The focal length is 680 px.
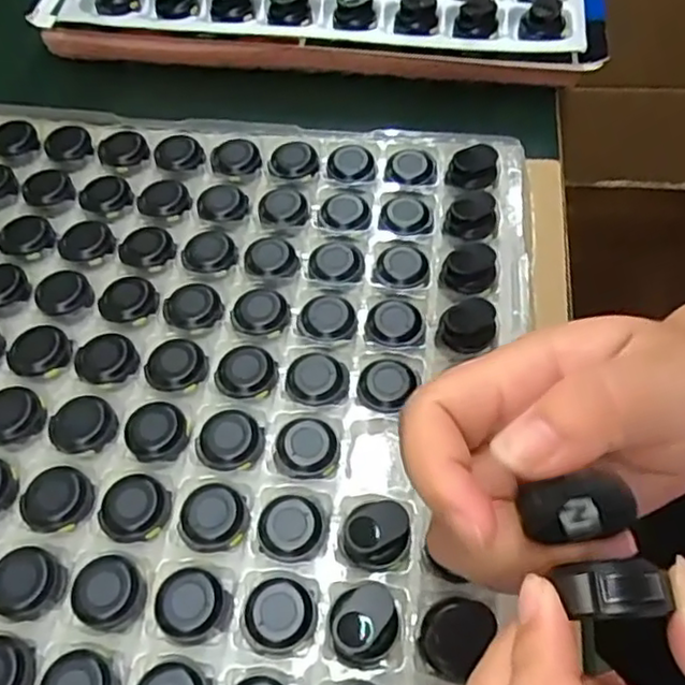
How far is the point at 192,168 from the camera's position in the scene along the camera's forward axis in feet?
1.39

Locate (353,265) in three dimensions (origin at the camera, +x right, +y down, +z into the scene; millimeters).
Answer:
(6, -42, 375)

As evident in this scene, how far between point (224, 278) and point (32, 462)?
13.6 centimetres

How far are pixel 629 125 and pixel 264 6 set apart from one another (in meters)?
0.61

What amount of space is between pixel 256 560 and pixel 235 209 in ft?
0.67

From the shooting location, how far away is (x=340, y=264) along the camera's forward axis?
0.37 meters

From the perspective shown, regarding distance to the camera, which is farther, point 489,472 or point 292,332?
point 292,332

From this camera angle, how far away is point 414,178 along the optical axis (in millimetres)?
405

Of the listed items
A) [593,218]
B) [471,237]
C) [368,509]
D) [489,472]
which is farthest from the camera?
[593,218]

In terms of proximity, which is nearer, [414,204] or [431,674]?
[431,674]

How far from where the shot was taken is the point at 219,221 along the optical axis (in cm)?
39.8

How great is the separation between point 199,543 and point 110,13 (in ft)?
1.21

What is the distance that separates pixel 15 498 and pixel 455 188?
0.28 meters

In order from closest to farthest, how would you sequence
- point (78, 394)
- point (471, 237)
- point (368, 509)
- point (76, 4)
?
point (368, 509) → point (78, 394) → point (471, 237) → point (76, 4)

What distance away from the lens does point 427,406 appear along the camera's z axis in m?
0.19

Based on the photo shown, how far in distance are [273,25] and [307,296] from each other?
0.20 meters

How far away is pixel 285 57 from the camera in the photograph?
471 mm

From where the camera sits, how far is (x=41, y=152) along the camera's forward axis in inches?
16.93

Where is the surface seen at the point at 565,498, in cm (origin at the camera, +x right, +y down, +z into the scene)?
(5.6, 4.0, 17.2)

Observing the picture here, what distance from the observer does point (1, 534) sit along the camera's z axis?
0.986 ft

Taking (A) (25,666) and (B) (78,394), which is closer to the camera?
(A) (25,666)

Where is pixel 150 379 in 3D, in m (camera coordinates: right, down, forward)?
(-0.097, 0.019, 0.343)

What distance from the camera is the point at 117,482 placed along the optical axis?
0.31 meters
